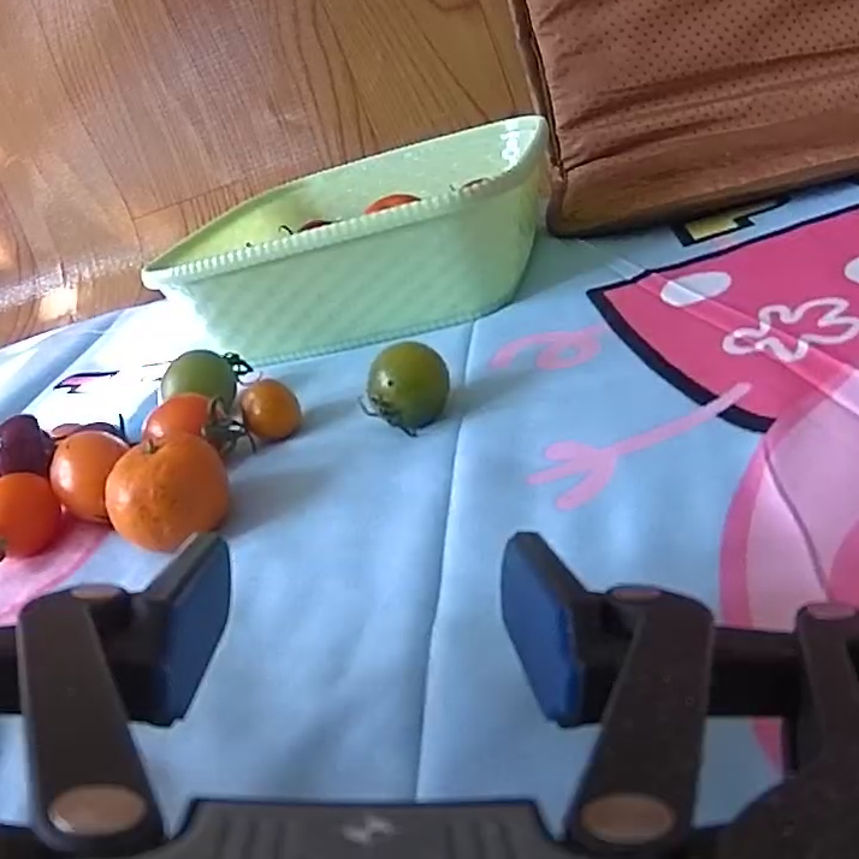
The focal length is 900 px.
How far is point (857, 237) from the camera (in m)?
0.294
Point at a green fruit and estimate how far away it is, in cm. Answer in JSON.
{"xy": [406, 375], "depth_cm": 27.5}
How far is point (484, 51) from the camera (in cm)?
51.8
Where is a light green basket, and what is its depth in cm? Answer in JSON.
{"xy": [272, 294], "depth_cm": 35.9}
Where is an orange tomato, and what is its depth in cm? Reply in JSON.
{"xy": [172, 484], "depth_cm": 25.4}
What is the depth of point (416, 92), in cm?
53.7
